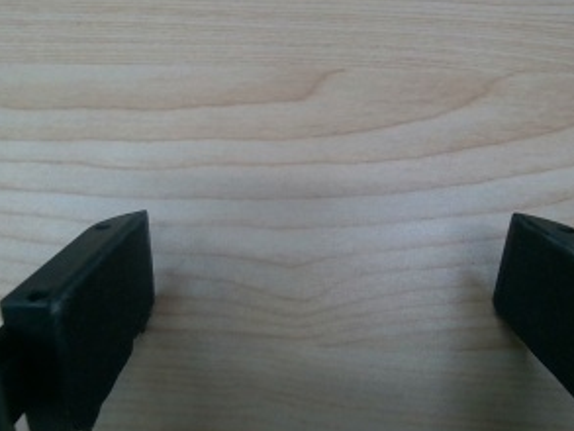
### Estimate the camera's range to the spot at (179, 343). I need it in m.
It's roughly 0.097 metres from the lens.

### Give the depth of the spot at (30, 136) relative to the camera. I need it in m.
Depth: 0.123 metres.

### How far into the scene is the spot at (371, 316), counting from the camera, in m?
I'd estimate 0.101 metres.

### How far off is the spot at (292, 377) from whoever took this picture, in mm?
About 95 millimetres from the camera.

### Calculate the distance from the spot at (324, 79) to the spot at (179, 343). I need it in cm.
That's roughly 8.9 centimetres.

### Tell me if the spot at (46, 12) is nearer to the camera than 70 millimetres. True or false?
false

